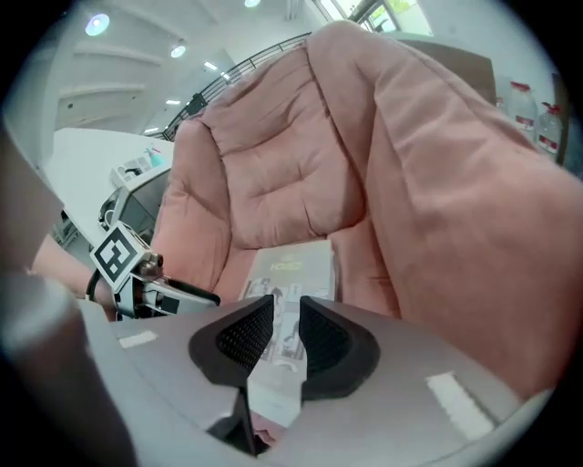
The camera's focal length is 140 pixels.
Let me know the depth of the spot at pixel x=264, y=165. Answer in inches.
I'd estimate 13.5in.
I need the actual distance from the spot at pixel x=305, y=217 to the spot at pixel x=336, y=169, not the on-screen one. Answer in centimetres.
Approximately 12.1cm.
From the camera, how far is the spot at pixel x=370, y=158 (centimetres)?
Its depth is about 16.7cm.
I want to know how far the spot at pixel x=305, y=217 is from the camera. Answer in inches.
Looks like 12.0in.
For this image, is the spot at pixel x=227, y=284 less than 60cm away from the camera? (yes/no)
yes
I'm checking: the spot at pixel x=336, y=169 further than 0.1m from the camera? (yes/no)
yes
